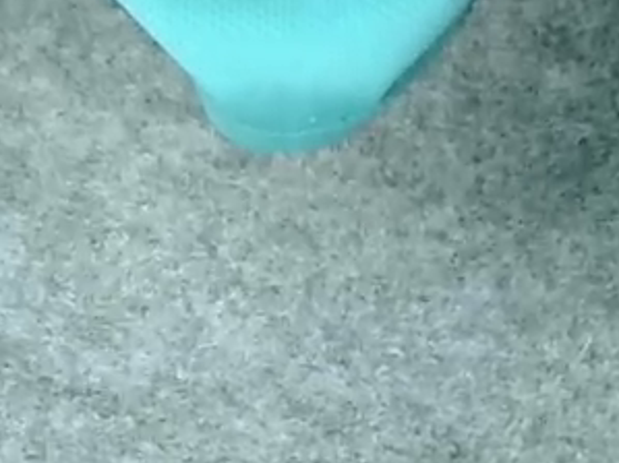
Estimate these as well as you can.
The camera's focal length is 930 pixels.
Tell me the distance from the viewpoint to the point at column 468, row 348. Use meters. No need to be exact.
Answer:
0.18 m.
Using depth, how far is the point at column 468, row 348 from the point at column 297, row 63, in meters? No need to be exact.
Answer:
0.07 m.
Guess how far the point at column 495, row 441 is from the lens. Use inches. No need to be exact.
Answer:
7 in.
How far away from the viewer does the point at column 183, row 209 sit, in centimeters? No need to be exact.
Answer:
18 cm.
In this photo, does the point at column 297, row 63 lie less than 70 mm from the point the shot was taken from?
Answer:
No.
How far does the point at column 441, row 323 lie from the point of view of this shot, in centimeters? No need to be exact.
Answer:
18 cm.
